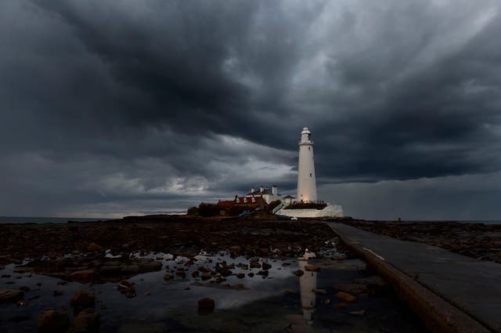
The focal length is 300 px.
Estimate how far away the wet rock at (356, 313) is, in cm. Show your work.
Opposite edges: (348, 312), (364, 312)
True size ≈ 24.2 cm
Size in pixels = 364 - 348 = 16 px
Depth = focal length × true size / size in pixels = 300 × 24.2 / 16 = 453.8 cm
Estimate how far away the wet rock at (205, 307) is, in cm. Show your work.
Opposite edges: (197, 306), (215, 306)
True size ≈ 28.4 cm
Size in pixels = 215 - 197 = 18 px
Depth = focal length × true size / size in pixels = 300 × 28.4 / 18 = 473.3 cm
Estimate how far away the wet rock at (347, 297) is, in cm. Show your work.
Opposite edges: (336, 293), (355, 300)
True size ≈ 34.5 cm
Size in pixels = √((355 - 336)² + (300 - 293)²) = 20 px
Depth = focal length × true size / size in pixels = 300 × 34.5 / 20 = 517.5 cm
